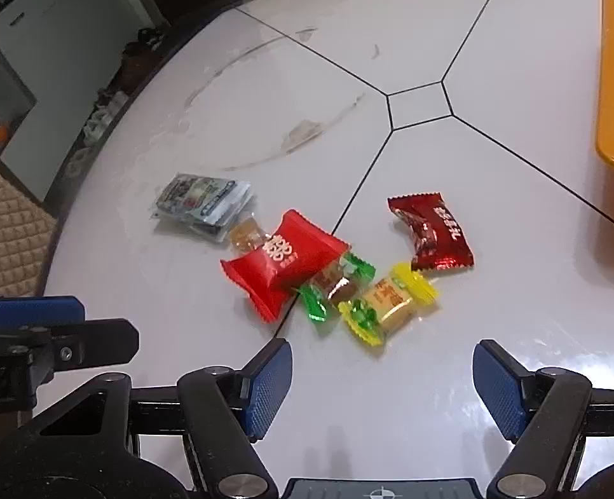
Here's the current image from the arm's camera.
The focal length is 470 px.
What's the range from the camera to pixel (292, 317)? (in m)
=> 0.274 m
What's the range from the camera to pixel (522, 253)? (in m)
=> 0.236 m
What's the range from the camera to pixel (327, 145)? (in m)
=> 0.350 m
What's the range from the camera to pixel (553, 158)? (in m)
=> 0.261 m
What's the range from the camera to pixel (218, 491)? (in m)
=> 0.059 m
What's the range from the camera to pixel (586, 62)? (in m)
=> 0.298 m
